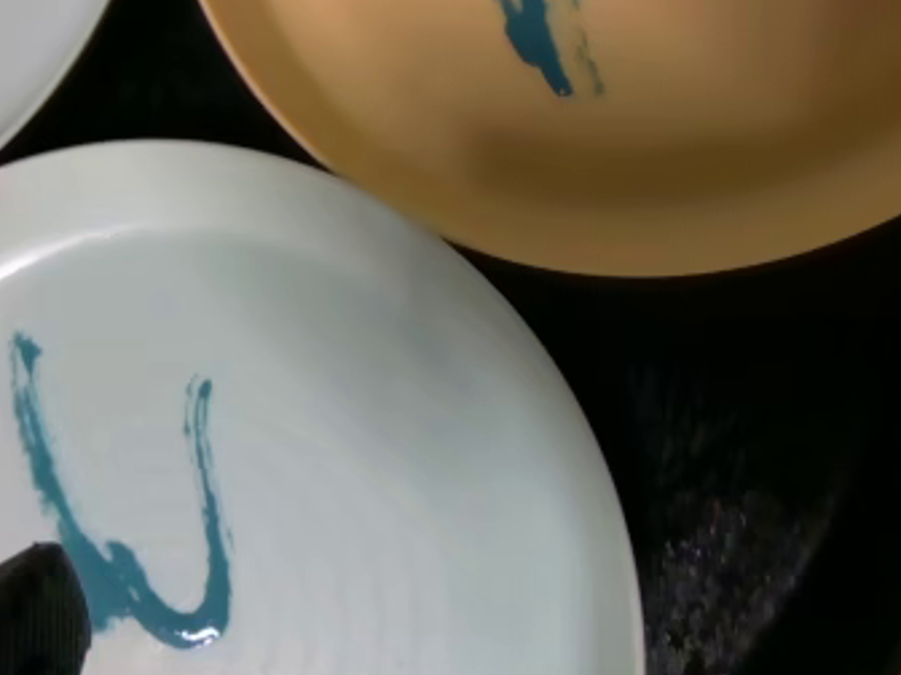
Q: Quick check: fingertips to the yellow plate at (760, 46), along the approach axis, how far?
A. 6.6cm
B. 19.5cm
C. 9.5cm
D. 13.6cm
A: C.
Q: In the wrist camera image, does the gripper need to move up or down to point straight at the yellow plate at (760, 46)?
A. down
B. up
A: B.
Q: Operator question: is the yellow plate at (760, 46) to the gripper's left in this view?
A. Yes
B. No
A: B.
